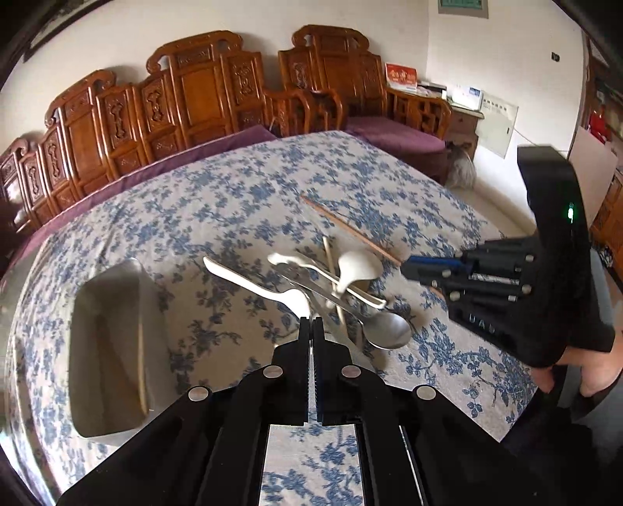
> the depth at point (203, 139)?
about 103.2 cm
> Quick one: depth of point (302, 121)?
about 80.7 cm
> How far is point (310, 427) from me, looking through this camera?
about 17.3 cm
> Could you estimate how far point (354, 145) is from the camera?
about 59.7 cm
